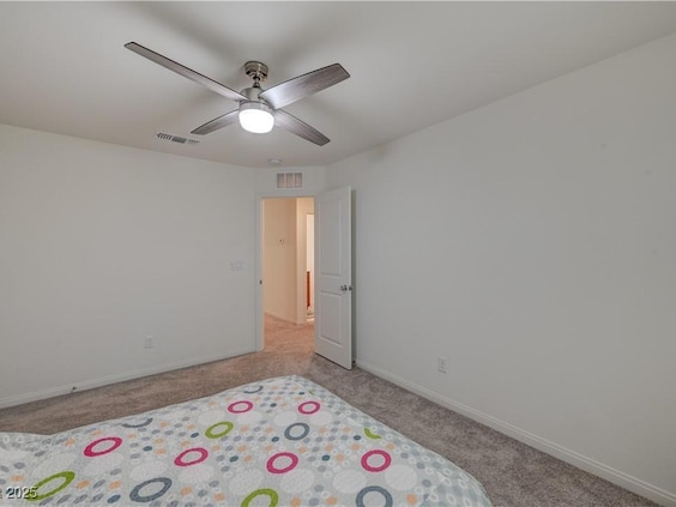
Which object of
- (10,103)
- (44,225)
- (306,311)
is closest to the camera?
(10,103)

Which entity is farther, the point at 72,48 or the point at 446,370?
the point at 446,370

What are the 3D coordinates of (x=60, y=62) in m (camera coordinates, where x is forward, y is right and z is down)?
(1.94, -1.60, -1.10)

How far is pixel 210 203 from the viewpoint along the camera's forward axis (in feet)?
12.9

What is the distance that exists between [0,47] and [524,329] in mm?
3546

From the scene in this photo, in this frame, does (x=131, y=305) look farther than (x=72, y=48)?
Yes

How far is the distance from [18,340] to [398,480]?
3.53 metres

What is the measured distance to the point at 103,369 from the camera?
3329mm

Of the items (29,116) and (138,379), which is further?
(138,379)

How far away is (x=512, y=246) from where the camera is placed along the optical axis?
7.40ft

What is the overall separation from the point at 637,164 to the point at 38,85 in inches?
146

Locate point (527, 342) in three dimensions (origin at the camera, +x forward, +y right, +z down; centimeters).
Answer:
(217, 133, 62)

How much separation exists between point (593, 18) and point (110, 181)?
13.1 feet

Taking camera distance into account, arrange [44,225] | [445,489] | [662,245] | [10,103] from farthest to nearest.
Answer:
[44,225]
[10,103]
[662,245]
[445,489]

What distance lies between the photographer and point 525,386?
2.19 m

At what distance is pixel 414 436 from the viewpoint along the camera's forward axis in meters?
2.30

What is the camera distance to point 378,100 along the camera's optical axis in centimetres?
233

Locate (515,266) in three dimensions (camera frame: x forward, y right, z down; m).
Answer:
(2.24, 1.28, 0.09)

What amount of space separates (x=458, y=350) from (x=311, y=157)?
2615 millimetres

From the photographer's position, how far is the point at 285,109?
2.55 metres

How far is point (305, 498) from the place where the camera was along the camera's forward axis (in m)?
1.04

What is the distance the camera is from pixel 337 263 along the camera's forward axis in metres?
3.77

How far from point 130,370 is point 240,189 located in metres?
2.34
